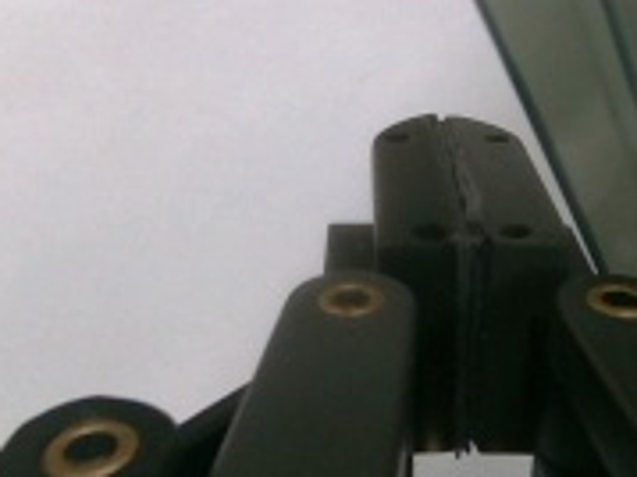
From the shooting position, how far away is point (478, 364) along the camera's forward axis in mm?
91

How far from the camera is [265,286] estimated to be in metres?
0.165

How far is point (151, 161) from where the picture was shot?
0.177 metres

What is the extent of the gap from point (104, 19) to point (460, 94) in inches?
3.49

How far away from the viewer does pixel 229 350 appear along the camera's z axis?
15.9cm

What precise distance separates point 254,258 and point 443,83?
2.59 inches

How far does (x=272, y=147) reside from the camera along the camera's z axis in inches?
7.08

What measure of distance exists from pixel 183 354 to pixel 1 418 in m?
0.035

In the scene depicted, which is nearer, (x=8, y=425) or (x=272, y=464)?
(x=272, y=464)

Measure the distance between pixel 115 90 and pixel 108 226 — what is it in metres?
0.035

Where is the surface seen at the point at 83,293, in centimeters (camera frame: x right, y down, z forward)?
(-4.7, 1.1, 16.3)

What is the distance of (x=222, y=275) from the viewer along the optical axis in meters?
0.165

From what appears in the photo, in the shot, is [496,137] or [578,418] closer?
[578,418]

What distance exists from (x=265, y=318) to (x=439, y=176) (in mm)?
67

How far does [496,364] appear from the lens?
91mm

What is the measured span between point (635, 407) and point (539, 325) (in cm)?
2.5

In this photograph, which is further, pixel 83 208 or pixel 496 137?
pixel 83 208

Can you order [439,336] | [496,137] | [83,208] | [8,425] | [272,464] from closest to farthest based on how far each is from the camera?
[272,464], [439,336], [496,137], [8,425], [83,208]

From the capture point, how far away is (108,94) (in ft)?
0.603

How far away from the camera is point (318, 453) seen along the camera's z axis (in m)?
0.061

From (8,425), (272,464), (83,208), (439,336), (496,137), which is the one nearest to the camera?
(272,464)

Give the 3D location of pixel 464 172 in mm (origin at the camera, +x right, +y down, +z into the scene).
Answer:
(21, -9, 107)

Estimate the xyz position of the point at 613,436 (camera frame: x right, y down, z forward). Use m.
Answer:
(0.026, 0.017, 0.065)
